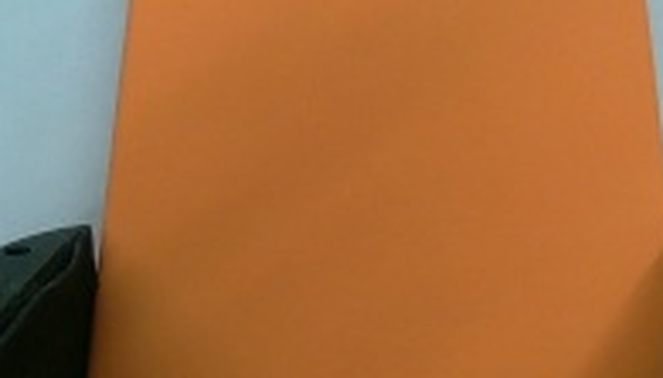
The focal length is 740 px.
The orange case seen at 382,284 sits 3.4 inches from the camera.
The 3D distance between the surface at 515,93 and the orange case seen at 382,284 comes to 1.2 inches.
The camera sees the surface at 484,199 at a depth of 3.6 inches.
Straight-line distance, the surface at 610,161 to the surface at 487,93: 0.7 inches.
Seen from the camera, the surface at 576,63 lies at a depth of 3.8 inches.
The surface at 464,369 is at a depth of 3.3 inches.
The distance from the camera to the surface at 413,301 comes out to 3.4 inches.
